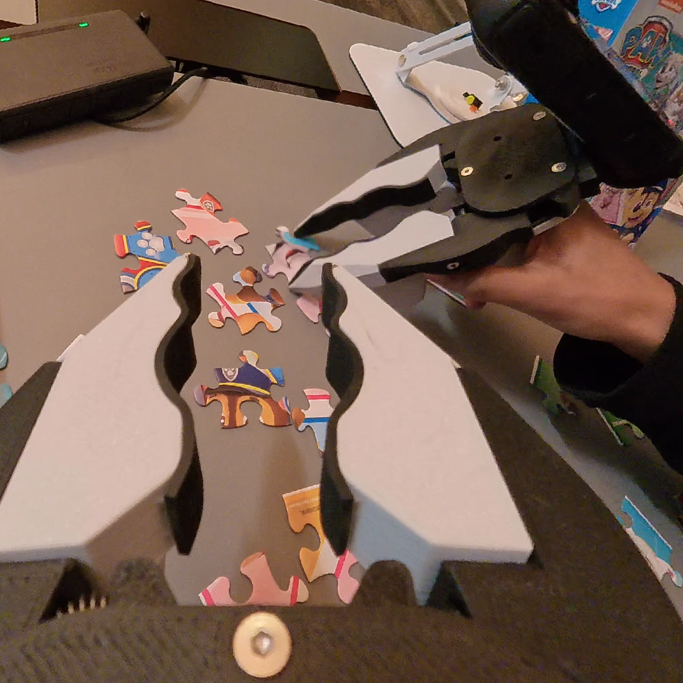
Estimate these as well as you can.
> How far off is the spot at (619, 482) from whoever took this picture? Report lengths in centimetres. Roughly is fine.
36
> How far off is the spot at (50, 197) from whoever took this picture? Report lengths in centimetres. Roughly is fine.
24
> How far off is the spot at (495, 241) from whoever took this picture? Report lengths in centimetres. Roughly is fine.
23
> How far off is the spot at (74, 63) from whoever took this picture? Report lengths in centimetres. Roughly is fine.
26
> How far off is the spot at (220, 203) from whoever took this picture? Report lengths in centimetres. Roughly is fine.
30
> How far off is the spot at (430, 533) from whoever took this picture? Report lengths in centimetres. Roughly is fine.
7
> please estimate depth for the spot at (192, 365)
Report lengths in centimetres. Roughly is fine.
10
